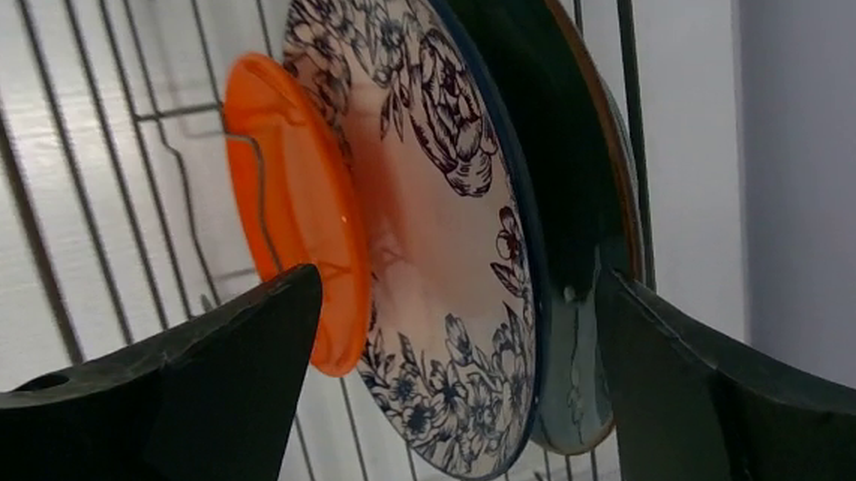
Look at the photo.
How far must the jaws travel forward to reach the level of the dark teal plate at (559, 105) (mm)? Leave out the unit.
42

Which of the orange plate at (312, 221) or the dish rack at (123, 23) is nearest the gripper's fingertips?
orange plate

How far are you from the white floral plate at (380, 53)? Measure from the fingertips. Report lengths in mm. Leave out the unit.
114

Is the dark teal plate at (559, 105) positioned to the left or right of the gripper in this frame?
right

